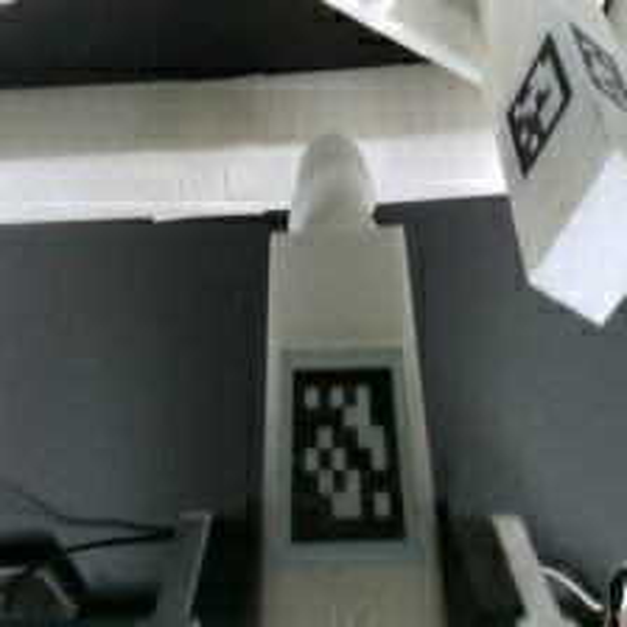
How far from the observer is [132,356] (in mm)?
285

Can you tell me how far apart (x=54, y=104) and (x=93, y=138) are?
1.02 inches

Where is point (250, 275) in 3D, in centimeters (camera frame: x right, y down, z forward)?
(-3.9, -1.1, 25.5)

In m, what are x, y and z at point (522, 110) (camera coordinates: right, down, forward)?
(0.068, -0.037, 0.148)

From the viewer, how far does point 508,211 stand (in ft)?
0.778

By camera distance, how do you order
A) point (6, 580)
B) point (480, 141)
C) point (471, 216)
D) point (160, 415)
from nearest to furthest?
point (480, 141)
point (471, 216)
point (160, 415)
point (6, 580)

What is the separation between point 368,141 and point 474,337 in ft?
0.440

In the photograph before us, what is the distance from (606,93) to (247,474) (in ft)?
0.929

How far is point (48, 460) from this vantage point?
336 mm

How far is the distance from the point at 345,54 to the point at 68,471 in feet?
0.937

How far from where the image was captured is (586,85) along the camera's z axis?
0.125 m

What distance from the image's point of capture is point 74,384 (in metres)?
0.296

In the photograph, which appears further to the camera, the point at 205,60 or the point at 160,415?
the point at 160,415

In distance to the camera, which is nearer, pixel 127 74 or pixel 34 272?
pixel 127 74

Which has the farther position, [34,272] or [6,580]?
[6,580]

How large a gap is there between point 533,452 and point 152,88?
0.302 m

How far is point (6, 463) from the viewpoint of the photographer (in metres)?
0.337

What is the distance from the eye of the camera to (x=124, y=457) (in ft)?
1.103

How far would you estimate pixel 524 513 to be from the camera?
383mm

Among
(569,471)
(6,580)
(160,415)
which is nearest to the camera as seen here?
(160,415)

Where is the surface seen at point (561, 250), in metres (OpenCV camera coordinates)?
(0.069, -0.009, 0.127)

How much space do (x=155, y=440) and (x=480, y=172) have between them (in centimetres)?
24.9

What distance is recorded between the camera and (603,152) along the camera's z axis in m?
0.116
